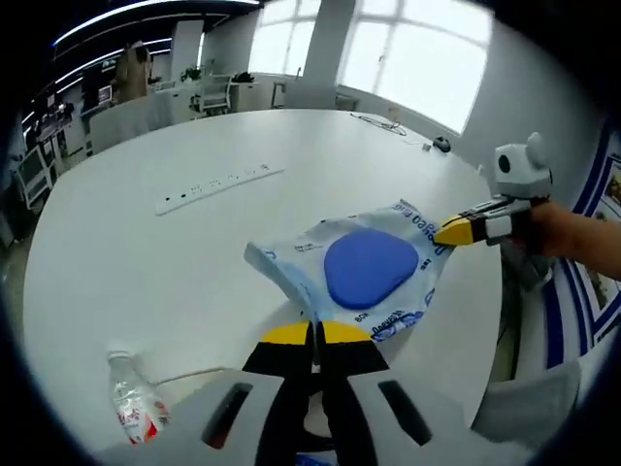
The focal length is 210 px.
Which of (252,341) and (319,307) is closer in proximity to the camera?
(319,307)

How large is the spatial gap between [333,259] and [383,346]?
13.7 cm

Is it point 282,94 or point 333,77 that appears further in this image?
point 282,94

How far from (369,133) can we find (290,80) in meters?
2.686

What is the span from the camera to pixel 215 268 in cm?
23.8

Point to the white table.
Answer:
(125, 282)

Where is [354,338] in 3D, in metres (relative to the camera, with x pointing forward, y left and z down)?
(0.090, -0.019, 0.053)

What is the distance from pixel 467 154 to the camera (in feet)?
5.218

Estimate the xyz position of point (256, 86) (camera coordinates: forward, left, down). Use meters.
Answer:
(2.561, 0.947, -2.294)

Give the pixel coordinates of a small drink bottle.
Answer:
(135, 409)

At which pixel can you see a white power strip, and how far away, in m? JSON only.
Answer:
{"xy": [218, 183], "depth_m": 0.371}

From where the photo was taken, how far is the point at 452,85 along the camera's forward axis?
53.61 inches

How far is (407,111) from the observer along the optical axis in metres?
1.851

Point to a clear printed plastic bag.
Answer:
(369, 267)

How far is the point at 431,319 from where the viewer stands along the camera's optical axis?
24.0 centimetres

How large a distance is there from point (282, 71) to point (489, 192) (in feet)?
11.657

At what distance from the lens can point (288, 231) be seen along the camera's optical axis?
31.3 centimetres

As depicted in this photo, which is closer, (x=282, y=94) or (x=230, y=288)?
(x=230, y=288)

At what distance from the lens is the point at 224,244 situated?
10.60 inches

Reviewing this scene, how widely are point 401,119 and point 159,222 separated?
2430 millimetres

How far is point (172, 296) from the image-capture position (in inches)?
7.56
